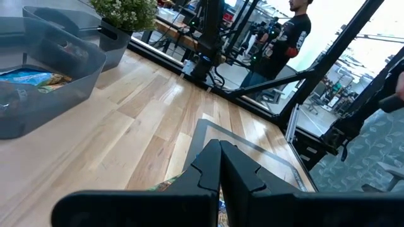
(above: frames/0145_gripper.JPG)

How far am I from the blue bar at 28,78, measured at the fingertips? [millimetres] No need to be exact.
380mm

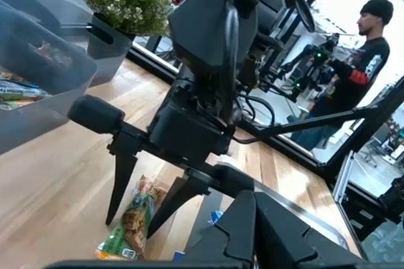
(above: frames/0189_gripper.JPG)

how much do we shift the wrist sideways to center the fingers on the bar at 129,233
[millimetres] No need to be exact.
108mm to the left

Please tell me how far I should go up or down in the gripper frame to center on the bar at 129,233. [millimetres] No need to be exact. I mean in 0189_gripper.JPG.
103mm down

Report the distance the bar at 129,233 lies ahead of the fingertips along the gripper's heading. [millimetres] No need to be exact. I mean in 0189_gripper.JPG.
127mm

